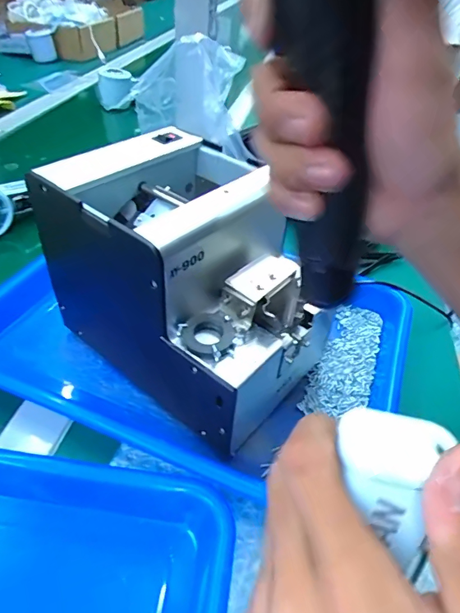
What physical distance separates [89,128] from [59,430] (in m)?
0.732

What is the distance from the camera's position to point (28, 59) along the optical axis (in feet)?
3.427

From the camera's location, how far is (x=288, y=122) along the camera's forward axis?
0.539 feet

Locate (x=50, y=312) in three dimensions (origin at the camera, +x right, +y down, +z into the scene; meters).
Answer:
(-0.156, 0.006, 0.369)

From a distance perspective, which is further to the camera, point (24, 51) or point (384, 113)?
point (24, 51)

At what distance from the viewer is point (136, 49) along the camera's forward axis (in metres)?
1.143

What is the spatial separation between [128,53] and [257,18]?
1.125 metres

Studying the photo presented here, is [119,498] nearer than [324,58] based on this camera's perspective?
No

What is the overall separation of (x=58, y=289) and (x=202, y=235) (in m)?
0.152

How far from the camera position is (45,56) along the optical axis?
1.038 meters

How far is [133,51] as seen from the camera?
1.126 m

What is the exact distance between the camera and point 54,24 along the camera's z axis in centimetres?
100.8

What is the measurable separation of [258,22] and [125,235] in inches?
4.37

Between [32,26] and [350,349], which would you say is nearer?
[350,349]

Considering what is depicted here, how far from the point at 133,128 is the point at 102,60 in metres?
0.301

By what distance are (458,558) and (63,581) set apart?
0.221 metres

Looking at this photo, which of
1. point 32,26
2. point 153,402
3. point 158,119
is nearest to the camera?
point 153,402

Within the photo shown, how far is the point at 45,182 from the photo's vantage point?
9.84 inches

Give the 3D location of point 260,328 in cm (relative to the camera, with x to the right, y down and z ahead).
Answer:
(1.9, 1.4, 26.4)

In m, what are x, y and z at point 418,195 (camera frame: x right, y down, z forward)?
(0.078, -0.046, 0.176)

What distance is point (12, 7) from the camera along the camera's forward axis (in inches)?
40.22

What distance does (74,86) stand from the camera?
2.975 feet

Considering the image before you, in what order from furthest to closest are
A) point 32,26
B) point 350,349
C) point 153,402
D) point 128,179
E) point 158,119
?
1. point 32,26
2. point 158,119
3. point 350,349
4. point 153,402
5. point 128,179
